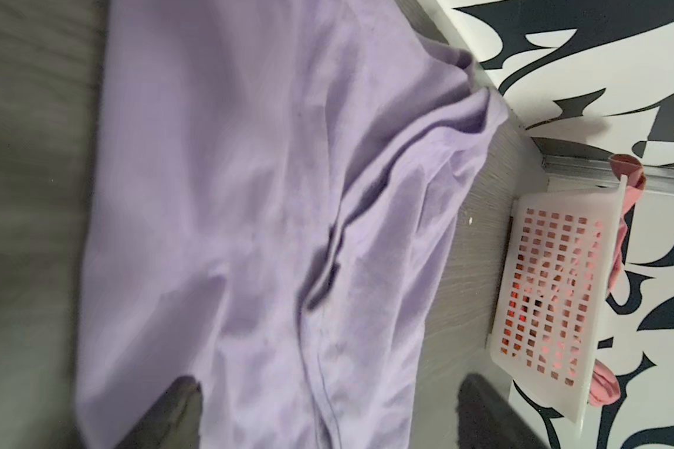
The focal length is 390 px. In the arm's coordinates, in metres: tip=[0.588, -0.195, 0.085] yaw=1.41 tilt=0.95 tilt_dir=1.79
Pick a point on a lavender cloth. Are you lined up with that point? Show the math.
Lavender cloth: at (297, 131)
Where the gripper would land if it went straight down: (183, 326)
Gap right in the image ≈ 0.054 m
Gap up in the image ≈ 0.057 m
Image right, in the arm's axes = (cos(yaw), sin(yaw)) = (cos(1.41), sin(1.41)) = (0.160, 0.987)
Image up, in the arm's axes = (-sin(yaw), cos(yaw)) = (-0.987, 0.160)
Move = gap right · image right + gap up · image up = 0.054 · (0.160, 0.987) + 0.057 · (-0.987, 0.160) = (-0.048, 0.062) m
Goal = tip + move = (0.588, -0.195) + (-0.048, 0.062) = (0.540, -0.133) m
Length of the move = √((-0.048)² + 0.062²) = 0.078 m
Lined up (within 0.02 m)? 0.078 ≥ 0.02, so no
